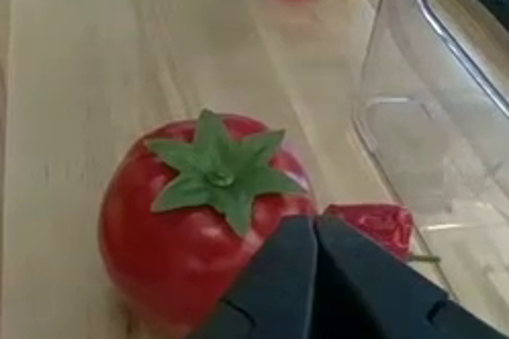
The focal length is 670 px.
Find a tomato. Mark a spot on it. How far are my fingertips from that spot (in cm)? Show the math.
Where the fingertips would meet: pixel (326, 244), depth: about 10.9 cm
Tomato: pixel (209, 186), depth: about 19.1 cm
Forward = object depth - fingertip depth = 19.1 - 10.9 = 8.2 cm
Right of the fingertips: about -2.6 cm
Down from the fingertips: about -0.3 cm
Straight-line distance = sqrt(forward^2 + right^2 + down^2) = sqrt(8.2^2 + (-2.6)^2 + (-0.3)^2) = 8.6 cm
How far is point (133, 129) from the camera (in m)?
0.29
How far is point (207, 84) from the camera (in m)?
0.33
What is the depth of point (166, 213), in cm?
18.8
